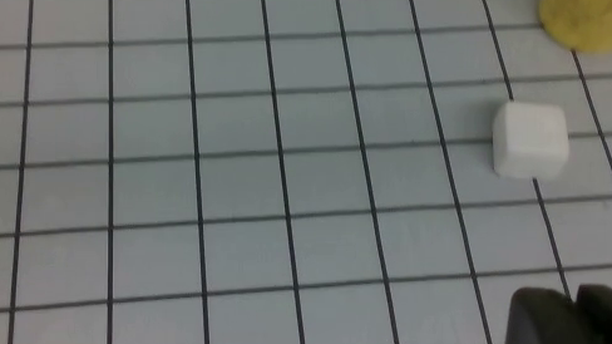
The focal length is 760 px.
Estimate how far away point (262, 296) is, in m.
0.472
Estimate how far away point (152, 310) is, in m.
0.462
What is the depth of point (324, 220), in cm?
50.1
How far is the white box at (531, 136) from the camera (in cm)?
52.4
